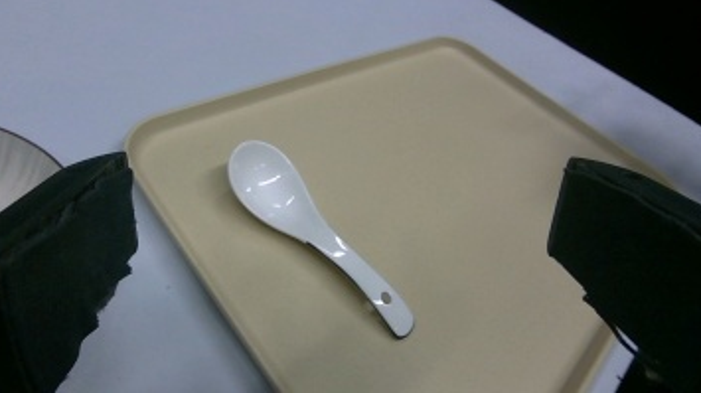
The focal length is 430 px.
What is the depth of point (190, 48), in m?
0.350
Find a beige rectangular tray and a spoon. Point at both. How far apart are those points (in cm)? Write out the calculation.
Beige rectangular tray: at (429, 147), depth ≈ 33.2 cm
Spoon: at (265, 180), depth ≈ 24.7 cm
Offset across the image ≈ 12.2 cm
Depth offset = 33.2 - 24.7 = 8.5 cm
Distance = √(offset across the image² + depth offset²) = √(12.2² + 8.5²) = 14.9 cm
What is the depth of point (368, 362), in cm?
20.2
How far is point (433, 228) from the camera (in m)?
0.274
